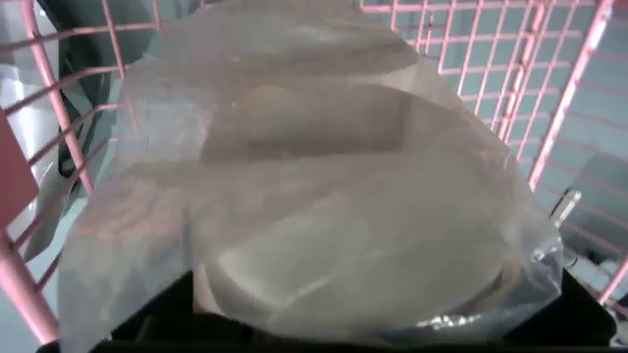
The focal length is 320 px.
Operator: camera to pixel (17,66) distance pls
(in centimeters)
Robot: ~52.0 centimetres.
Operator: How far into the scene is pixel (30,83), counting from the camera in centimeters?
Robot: ~53.3 centimetres.
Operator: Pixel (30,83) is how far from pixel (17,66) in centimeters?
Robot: ~2.9 centimetres.
